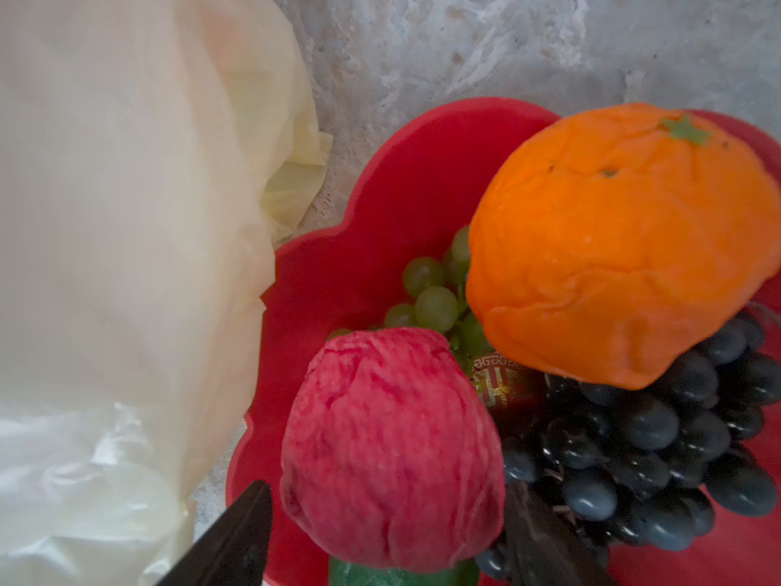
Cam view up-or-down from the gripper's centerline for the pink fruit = Up.
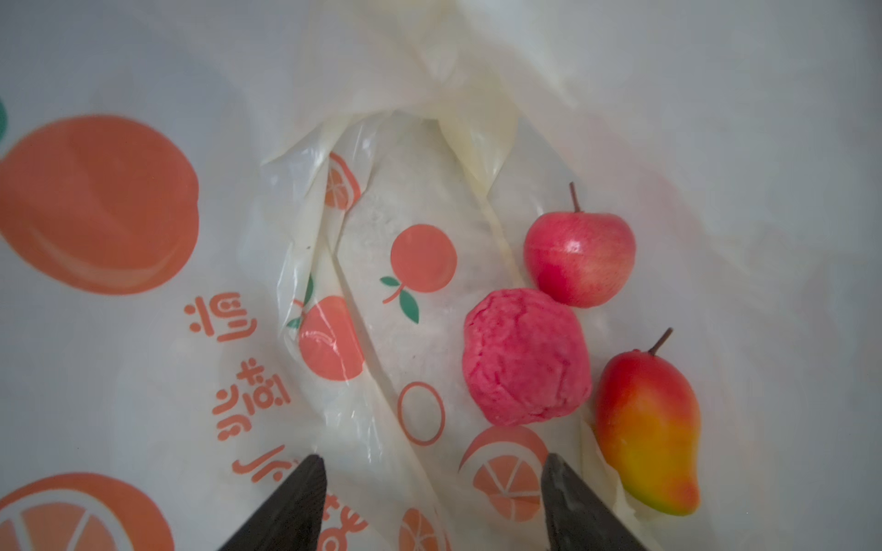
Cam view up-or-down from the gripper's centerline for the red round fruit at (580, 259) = Up.
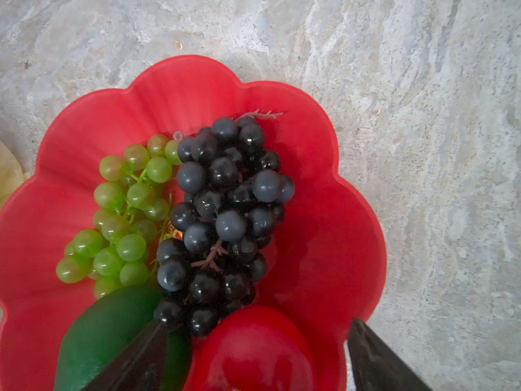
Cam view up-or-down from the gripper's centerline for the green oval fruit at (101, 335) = Down.
